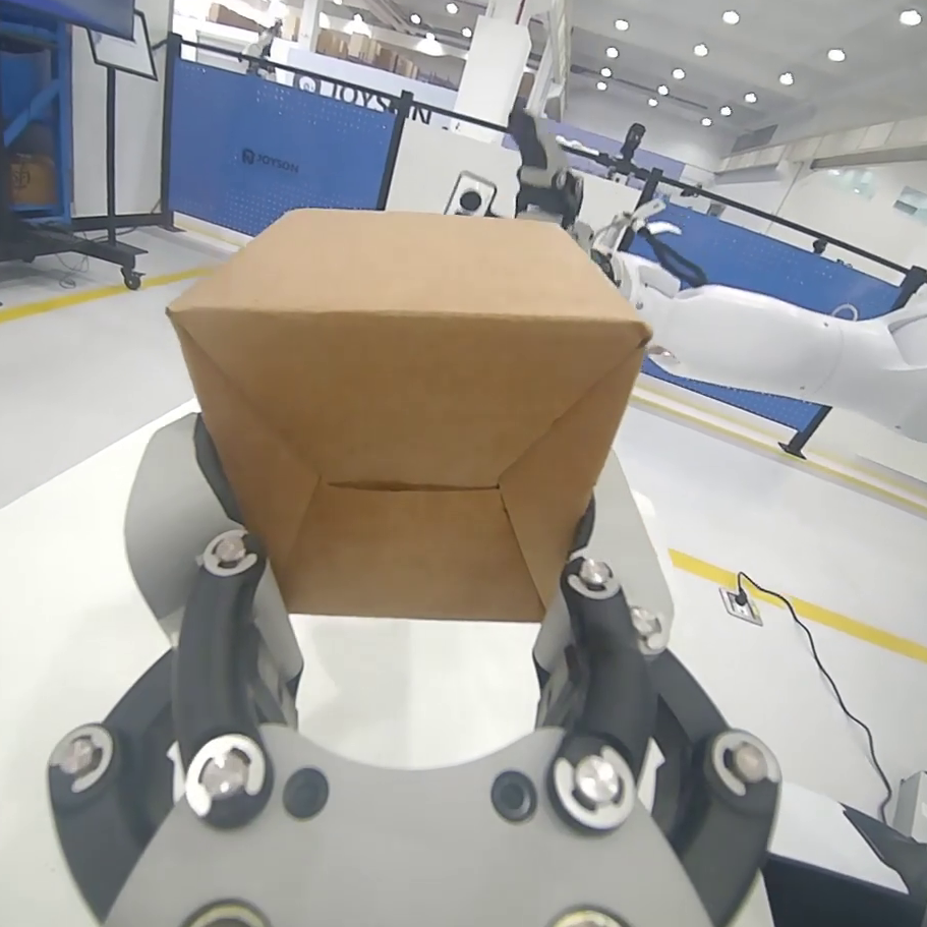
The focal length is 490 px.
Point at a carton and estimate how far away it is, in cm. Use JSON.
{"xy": [411, 413], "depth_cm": 9.5}
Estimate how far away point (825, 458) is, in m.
2.97
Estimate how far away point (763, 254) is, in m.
2.48
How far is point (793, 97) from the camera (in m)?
4.87
